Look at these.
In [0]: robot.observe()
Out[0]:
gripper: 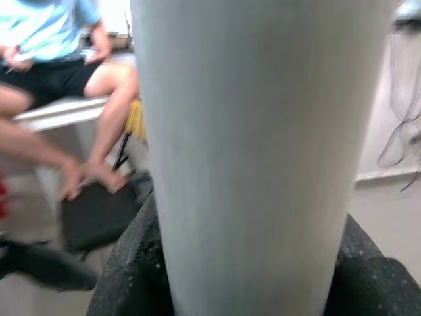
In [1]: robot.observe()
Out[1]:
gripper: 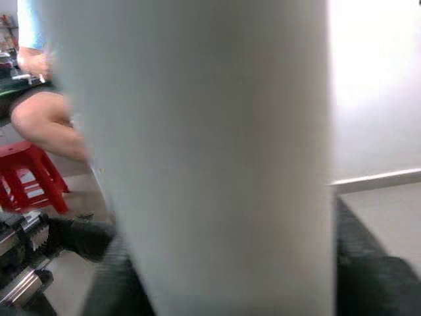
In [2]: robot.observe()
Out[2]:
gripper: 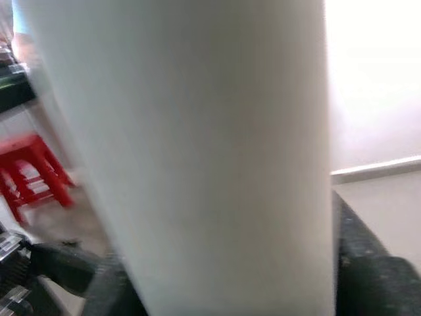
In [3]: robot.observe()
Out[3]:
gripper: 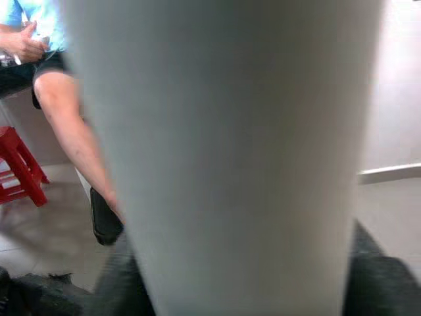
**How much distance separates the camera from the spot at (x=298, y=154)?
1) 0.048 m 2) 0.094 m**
1

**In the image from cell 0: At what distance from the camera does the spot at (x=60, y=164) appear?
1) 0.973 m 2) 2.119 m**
1

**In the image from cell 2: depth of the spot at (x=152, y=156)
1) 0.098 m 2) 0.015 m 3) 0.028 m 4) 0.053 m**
4

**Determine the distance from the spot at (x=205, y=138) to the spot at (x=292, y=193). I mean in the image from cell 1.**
0.023 m

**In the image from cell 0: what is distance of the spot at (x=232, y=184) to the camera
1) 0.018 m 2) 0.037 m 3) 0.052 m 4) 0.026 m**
3

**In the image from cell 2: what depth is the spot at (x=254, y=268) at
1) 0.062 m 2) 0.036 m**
1

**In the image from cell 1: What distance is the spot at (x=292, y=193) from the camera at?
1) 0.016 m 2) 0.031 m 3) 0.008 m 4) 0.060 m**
4

